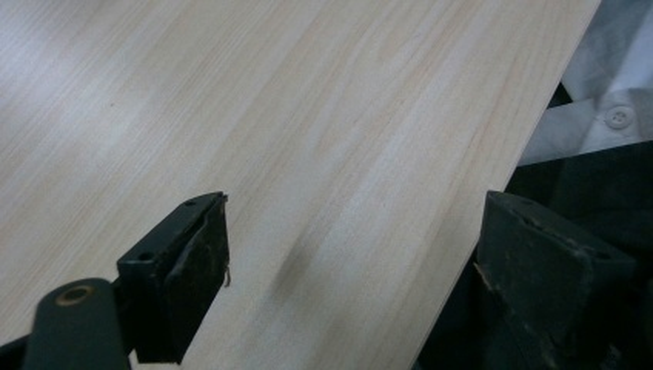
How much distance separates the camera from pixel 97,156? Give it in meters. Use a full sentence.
Seen from the camera, pixel 97,156 lies at a depth of 0.159 m.
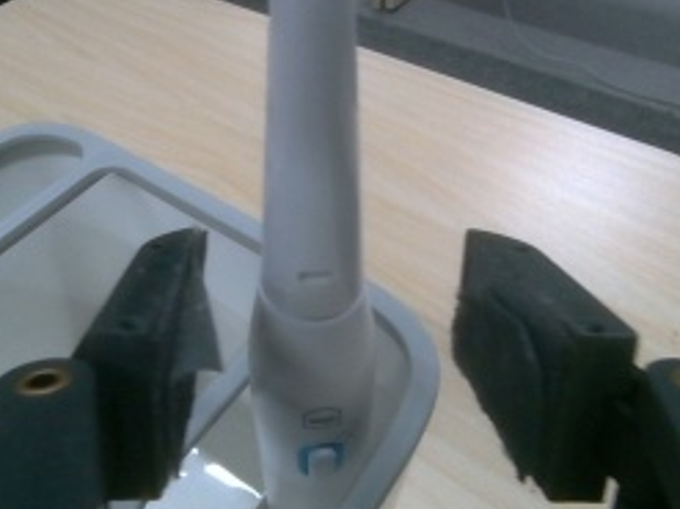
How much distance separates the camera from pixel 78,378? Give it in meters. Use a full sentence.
Seen from the camera, pixel 78,378 lies at a depth of 0.063 m.
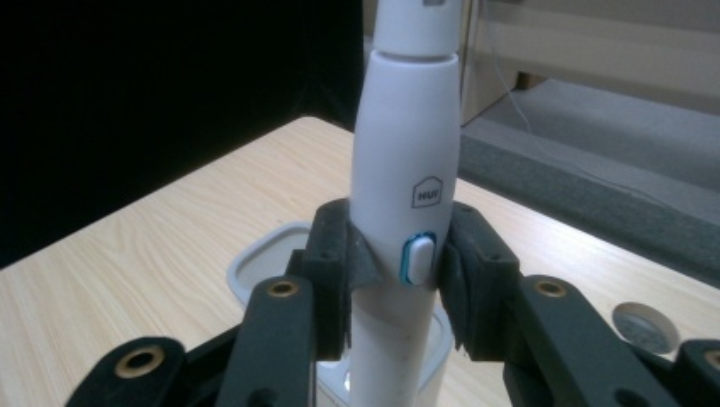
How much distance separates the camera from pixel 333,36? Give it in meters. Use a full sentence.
Seen from the camera, pixel 333,36 lies at a depth of 1.311 m.
